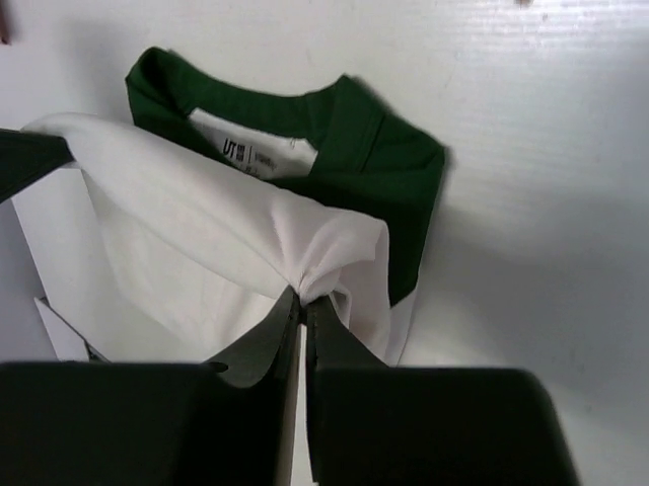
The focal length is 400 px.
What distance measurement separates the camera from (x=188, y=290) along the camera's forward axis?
0.273m

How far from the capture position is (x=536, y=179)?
161 millimetres

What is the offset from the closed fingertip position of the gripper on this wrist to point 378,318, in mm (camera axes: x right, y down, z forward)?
(31, 15, 32)

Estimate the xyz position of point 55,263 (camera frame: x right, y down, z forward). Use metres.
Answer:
(-0.420, 0.023, 0.613)

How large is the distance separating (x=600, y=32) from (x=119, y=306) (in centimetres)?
53.9

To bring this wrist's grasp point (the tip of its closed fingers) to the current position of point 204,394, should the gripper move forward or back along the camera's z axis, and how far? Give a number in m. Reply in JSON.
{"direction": "back", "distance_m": 0.114}

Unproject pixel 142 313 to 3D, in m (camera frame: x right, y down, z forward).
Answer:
(-0.216, 0.076, 0.467)

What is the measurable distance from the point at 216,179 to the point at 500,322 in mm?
152

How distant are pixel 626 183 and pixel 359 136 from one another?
0.112 metres

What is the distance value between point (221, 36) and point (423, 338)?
213 mm

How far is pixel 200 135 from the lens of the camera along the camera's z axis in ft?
0.904

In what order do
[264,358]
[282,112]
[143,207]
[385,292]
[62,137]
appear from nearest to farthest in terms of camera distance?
1. [264,358]
2. [385,292]
3. [143,207]
4. [282,112]
5. [62,137]

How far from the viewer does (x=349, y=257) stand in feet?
0.477

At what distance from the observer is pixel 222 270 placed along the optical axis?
184 millimetres

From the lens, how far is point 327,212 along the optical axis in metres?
0.162

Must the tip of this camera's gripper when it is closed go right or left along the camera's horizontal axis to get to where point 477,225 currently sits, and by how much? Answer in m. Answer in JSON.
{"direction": "right", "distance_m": 0.077}

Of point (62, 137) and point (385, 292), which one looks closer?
point (385, 292)

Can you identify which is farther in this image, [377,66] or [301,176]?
[301,176]

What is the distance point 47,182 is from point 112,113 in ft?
0.775

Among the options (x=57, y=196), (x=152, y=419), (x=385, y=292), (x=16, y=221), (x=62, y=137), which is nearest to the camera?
(x=152, y=419)

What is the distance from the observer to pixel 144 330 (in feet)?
1.587

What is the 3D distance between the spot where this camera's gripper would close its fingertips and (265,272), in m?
0.026

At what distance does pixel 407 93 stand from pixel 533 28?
0.055 m

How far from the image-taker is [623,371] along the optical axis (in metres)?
0.168

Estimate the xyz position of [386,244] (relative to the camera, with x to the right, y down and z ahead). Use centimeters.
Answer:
(2.7, -0.2, 17.1)

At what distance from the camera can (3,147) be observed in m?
0.241

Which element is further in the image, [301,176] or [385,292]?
[301,176]
